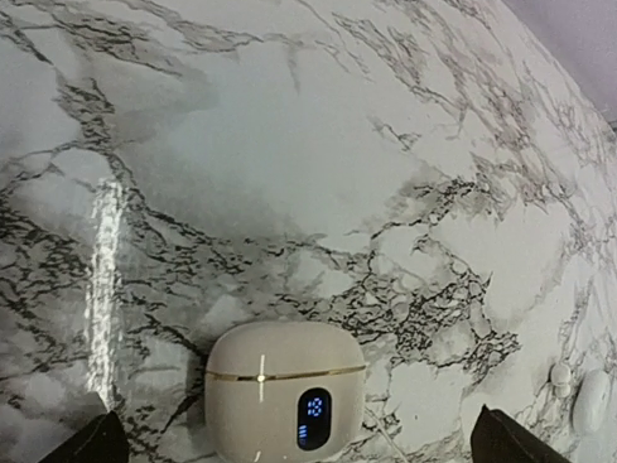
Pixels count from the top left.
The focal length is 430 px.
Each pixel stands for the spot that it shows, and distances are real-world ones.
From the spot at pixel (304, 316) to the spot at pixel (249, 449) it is 53 mm.
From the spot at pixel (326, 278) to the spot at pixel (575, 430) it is 308 mm.
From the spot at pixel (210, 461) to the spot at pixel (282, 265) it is 69 mm.
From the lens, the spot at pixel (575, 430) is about 293 mm away.
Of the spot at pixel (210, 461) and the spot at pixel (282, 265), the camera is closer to the spot at pixel (210, 461).
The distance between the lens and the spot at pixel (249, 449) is 105 mm.
